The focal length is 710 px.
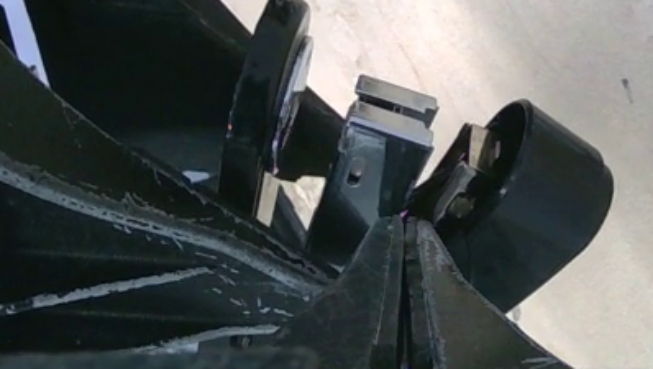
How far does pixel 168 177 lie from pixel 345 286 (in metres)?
0.04

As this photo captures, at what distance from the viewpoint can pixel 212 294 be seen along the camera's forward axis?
0.15 metres

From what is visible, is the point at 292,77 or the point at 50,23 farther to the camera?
the point at 50,23

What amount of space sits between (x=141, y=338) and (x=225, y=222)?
0.04 meters

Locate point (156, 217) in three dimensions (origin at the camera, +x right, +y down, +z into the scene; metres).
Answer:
(-0.028, 0.005, 0.126)

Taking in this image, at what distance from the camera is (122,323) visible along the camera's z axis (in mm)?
157

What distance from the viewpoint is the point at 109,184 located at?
0.12 metres

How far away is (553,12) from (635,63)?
39 mm

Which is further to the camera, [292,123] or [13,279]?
[292,123]

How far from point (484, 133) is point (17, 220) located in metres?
0.09

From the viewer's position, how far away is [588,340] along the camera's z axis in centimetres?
28.1

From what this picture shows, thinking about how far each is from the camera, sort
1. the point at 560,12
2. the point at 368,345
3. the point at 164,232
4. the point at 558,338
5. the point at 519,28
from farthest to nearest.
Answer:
the point at 558,338 → the point at 519,28 → the point at 560,12 → the point at 164,232 → the point at 368,345

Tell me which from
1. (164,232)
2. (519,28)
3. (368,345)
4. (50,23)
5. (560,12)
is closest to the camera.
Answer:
(368,345)

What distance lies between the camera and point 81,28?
156 millimetres

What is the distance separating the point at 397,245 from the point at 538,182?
0.03m

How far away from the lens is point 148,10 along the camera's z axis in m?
0.15

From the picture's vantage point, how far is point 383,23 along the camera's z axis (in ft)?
1.15

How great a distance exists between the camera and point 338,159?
140 mm

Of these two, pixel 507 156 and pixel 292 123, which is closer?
pixel 507 156

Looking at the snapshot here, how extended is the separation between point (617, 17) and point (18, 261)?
18.8 centimetres

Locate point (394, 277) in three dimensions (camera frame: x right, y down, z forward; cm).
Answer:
(1.0, 1.3, 10.4)

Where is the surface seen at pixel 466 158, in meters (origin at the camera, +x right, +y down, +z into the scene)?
(0.029, -0.005, 0.144)

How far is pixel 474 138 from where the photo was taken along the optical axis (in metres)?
0.14
